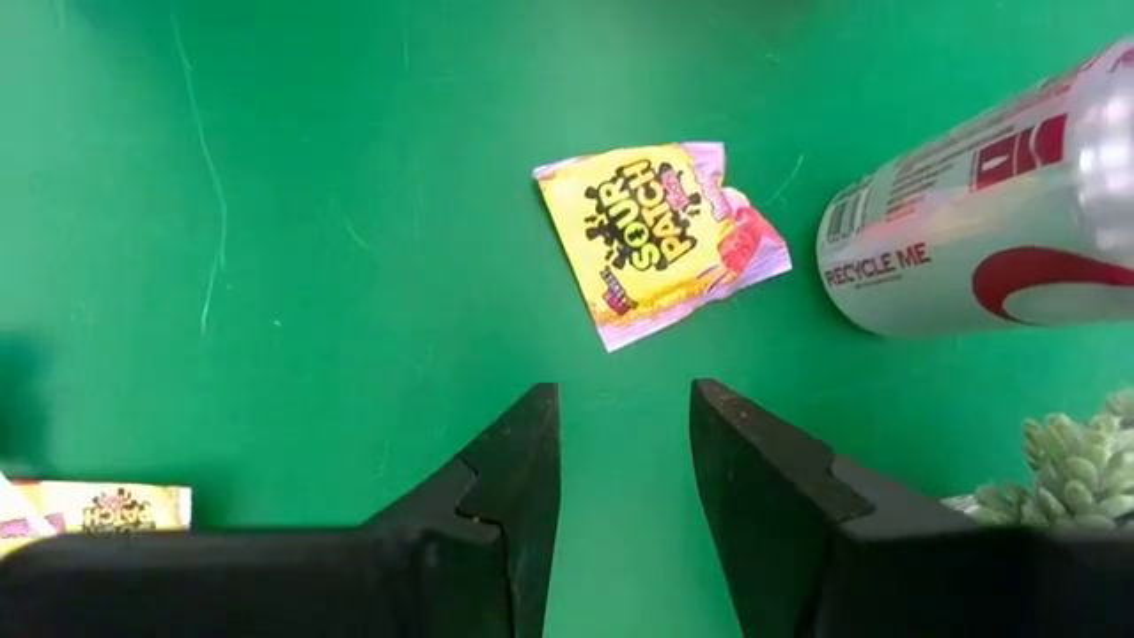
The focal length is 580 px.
the crinkly yellow packet at (670, 241) width (real) = 64mm.
